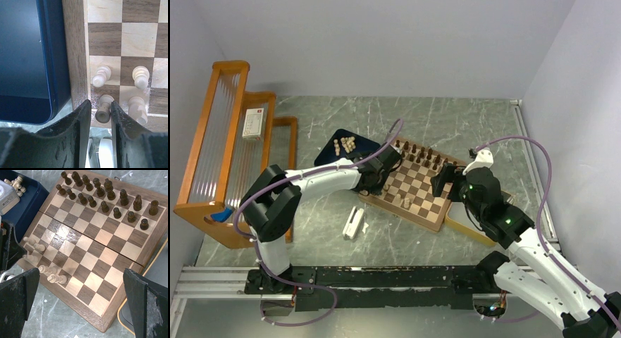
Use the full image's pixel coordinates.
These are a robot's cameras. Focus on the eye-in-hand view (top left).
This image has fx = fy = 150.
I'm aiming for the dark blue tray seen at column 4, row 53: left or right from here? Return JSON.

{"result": "left"}

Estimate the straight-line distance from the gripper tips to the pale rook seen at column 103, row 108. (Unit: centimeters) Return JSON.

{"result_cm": 0.8}

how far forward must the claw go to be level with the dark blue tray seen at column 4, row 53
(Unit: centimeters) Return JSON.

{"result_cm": 6.7}

